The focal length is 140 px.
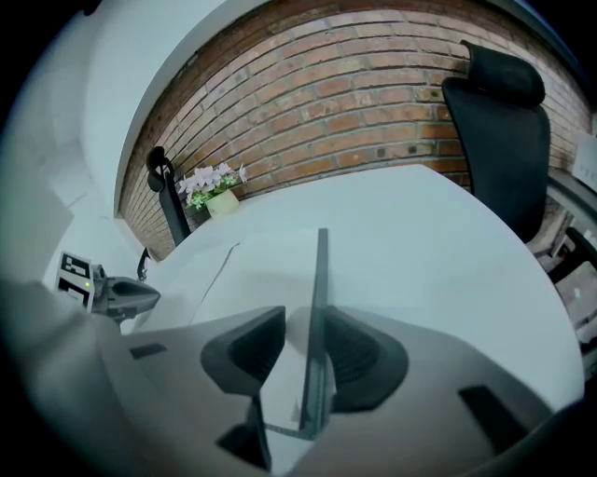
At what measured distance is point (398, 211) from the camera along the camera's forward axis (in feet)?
0.597

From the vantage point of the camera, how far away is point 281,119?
387 mm

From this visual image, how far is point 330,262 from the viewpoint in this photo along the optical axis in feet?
0.498

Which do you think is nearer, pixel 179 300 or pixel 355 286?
pixel 355 286

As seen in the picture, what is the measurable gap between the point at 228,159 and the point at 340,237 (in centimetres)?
60.1

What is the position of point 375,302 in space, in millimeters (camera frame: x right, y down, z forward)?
(66, 59, 114)

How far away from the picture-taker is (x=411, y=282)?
114 mm

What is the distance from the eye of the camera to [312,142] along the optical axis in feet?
1.369

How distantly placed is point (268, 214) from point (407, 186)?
0.309 m

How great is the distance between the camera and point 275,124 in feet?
1.312

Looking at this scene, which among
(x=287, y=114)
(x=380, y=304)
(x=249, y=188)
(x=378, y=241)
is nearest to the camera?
(x=380, y=304)

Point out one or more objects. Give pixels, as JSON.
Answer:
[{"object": "brick wall", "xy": [373, 103]}]

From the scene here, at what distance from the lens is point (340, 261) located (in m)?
0.150

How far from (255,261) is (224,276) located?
0.170ft

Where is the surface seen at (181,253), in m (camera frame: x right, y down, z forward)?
(-0.357, 0.048, 0.335)

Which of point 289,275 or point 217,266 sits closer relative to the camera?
point 289,275

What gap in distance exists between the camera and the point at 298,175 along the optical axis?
50.3 cm

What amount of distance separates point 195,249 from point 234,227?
0.129 meters
